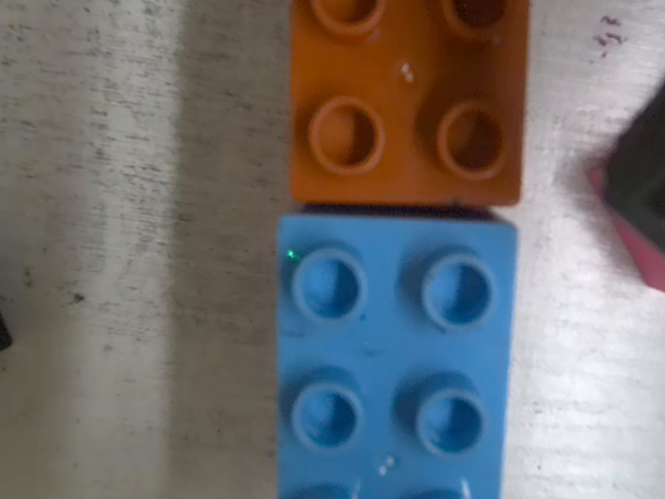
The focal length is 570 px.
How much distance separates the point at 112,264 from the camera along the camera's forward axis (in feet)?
0.446

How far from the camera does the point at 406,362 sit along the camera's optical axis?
0.080 m

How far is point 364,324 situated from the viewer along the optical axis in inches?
3.15

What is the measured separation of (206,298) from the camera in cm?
13.6

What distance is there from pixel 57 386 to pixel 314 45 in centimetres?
10.4

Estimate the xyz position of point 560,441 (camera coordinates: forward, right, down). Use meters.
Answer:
(0.136, 0.058, 0.045)

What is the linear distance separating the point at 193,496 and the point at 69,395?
3.7 cm

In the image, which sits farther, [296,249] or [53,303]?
[53,303]

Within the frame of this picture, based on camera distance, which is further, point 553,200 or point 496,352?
point 553,200

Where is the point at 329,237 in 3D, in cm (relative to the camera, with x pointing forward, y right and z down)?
(7.9, 0.0, -0.2)

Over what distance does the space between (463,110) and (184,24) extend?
80 mm

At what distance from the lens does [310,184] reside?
0.261ft

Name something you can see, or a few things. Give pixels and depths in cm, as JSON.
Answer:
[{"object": "light blue brick", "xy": [396, 376], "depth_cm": 8.0}, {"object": "orange brick", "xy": [408, 71], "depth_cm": 7.7}]

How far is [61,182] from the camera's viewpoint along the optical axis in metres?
0.134

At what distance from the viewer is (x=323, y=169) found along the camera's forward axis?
0.079 metres

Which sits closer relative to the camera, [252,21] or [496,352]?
[496,352]

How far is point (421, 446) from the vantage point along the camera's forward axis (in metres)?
0.081
